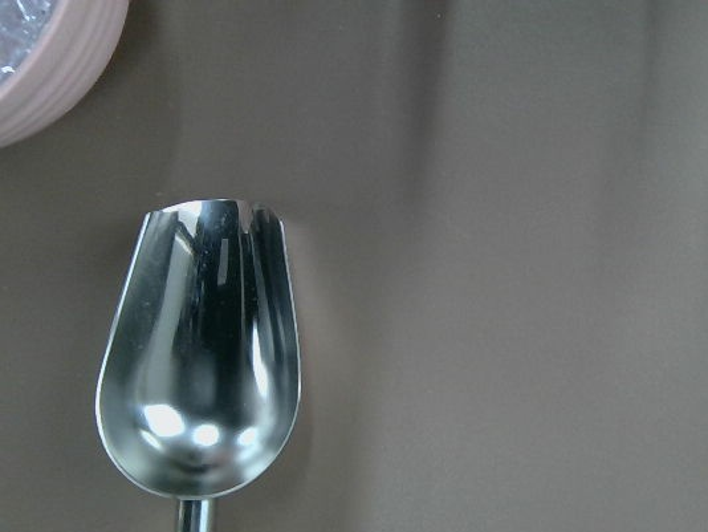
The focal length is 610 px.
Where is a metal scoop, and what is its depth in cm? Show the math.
Position in the image: (199, 388)
Endpoints: (97, 391), (287, 439)
Apparent size = sqrt((287 - 97)^2 + (439 - 391)^2) = 196 px
Physical size: about 9.2 cm
Distance from the camera = focal length * physical size / apparent size = 610 * 9.2 / 196 = 28.6 cm
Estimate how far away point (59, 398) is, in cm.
32.5
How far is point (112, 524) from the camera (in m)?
0.327
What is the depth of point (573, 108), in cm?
30.6
